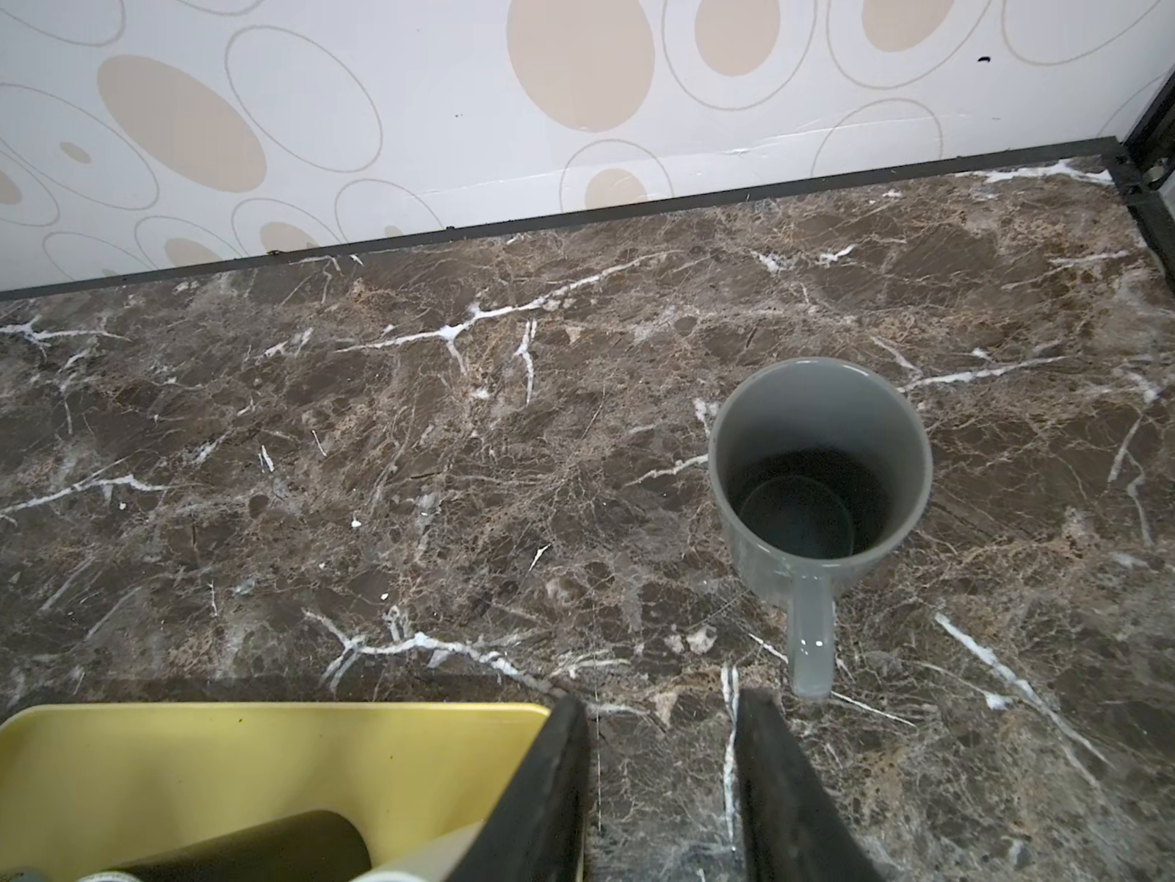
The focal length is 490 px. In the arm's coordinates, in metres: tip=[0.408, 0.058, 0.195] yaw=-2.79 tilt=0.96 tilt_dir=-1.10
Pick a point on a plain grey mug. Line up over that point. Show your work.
Plain grey mug: pixel (817, 448)
Spot straight below the gripper: (718, 713)
Gap right in the image: about 0.062 m
Gap up in the image: about 0.113 m
Image right, in the arm's axes = (cos(yaw), sin(yaw)) = (cos(-2.79), sin(-2.79)) = (-0.939, -0.344)
Image up, in the arm's axes = (-sin(yaw), cos(yaw)) = (0.344, -0.939)
Move = gap right * image right + gap up * image up = 0.062 * (-0.939, -0.344) + 0.113 * (0.344, -0.939) = (-0.019, -0.127) m
Target = tip + move = (0.408, 0.058) + (-0.019, -0.127) = (0.389, -0.069) m
Length of the move = sqrt((-0.019)^2 + (-0.127)^2) = 0.128 m
Lined up before the move (within 0.02 m)? 0.128 >= 0.02, so no
